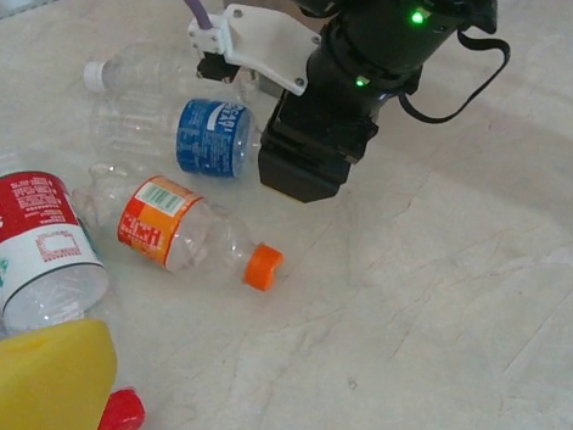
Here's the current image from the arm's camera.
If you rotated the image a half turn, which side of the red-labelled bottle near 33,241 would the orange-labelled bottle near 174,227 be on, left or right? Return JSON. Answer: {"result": "left"}
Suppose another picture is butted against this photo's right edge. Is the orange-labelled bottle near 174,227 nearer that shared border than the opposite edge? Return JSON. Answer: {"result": "no"}
